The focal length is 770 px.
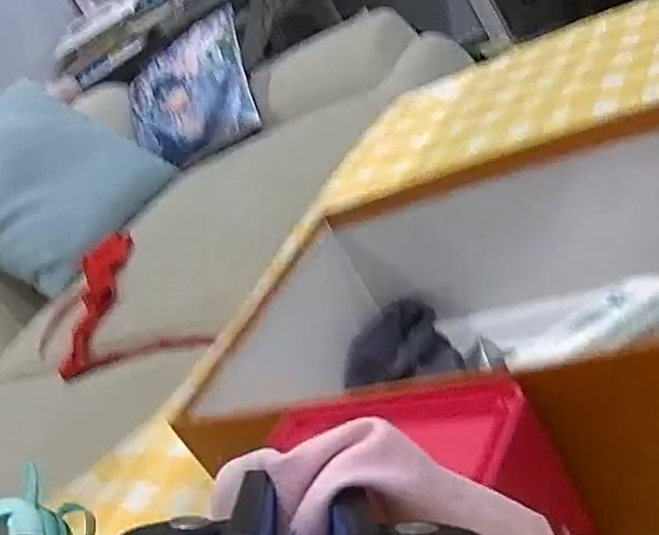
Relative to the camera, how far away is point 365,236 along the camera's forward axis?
0.52m

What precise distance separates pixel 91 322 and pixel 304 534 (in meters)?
0.89

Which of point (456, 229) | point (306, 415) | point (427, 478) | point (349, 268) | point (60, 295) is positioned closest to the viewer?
point (427, 478)

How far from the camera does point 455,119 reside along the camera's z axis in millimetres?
914

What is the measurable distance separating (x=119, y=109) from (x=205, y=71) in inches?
11.41

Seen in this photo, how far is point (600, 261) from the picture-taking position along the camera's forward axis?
457 millimetres

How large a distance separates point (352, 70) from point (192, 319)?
75.4 cm

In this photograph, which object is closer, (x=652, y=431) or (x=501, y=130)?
(x=652, y=431)

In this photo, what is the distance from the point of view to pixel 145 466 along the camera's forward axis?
598mm

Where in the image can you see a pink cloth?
(397,469)

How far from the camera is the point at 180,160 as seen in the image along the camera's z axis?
1.55 m

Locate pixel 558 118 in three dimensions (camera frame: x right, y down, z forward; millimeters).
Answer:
(232, -152, 746)

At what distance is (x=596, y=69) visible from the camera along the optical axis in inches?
31.61

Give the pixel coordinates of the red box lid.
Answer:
[448,428]

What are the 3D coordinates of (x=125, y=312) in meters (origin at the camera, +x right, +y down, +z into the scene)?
(-0.261, 0.056, 0.959)

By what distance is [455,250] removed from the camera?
1.635 ft

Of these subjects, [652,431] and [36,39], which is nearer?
[652,431]

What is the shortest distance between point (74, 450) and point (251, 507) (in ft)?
2.15

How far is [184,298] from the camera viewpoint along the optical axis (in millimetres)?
914
